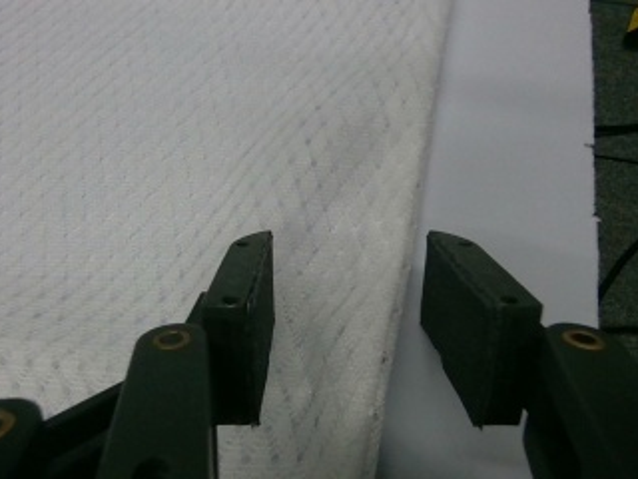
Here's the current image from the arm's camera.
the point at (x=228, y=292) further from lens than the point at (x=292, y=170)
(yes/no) No
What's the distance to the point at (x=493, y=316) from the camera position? 6.7 cm
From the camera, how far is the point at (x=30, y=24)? 15.5 cm
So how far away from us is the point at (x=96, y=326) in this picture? 11.2 cm
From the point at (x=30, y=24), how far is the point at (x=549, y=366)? 19.3 cm
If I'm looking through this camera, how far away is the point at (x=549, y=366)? 6.4 cm
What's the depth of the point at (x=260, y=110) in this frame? 13.8 cm
